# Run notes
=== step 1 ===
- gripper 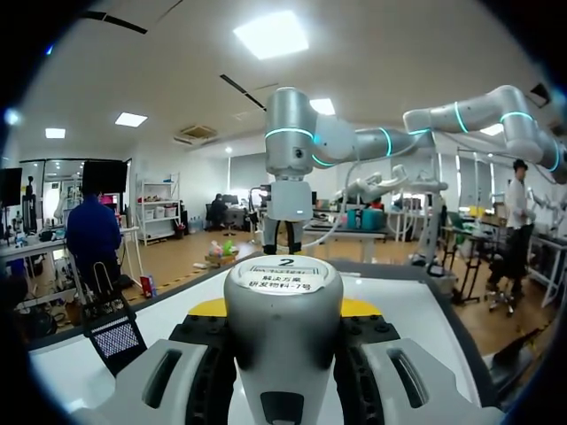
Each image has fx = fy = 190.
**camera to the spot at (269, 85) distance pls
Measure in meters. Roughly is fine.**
2.2 m

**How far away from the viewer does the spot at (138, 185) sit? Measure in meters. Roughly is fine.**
3.5 m

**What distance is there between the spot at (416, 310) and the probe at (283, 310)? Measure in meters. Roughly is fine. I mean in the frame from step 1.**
0.4 m

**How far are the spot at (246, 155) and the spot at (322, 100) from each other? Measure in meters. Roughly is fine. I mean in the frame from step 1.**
3.3 m

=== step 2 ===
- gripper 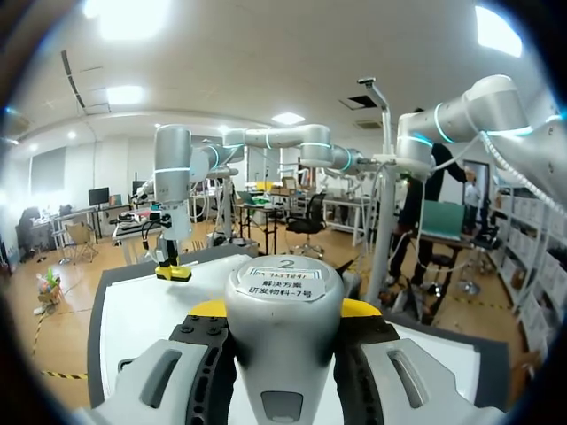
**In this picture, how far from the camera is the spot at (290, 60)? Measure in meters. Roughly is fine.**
1.7 m

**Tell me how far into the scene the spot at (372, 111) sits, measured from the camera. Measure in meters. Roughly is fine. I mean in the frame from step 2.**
3.1 m

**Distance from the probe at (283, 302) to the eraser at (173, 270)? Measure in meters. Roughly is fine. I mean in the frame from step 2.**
0.5 m

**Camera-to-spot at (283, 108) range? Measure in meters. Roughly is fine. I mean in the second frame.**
3.4 m

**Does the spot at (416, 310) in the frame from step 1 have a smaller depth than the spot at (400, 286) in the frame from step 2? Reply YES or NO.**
YES

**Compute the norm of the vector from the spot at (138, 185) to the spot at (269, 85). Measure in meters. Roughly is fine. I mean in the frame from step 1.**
3.8 m

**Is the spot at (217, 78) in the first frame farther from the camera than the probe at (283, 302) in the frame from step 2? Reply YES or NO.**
YES

